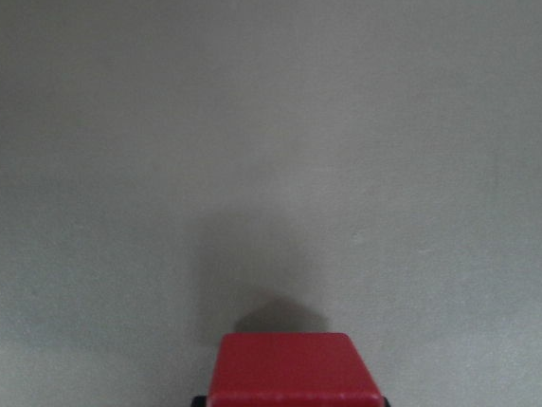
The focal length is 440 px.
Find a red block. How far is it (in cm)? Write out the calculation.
Pixel: (263, 369)
Opposite edges: (214, 370), (367, 370)
Apparent span = 367 - 214 = 153 px
Actual span: about 4.5 cm
Distance = focal length * actual span / apparent span = 440 * 4.5 / 153 = 12.9 cm
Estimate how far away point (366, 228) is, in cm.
17.8
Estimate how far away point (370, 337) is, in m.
0.179
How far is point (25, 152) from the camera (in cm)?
17.1
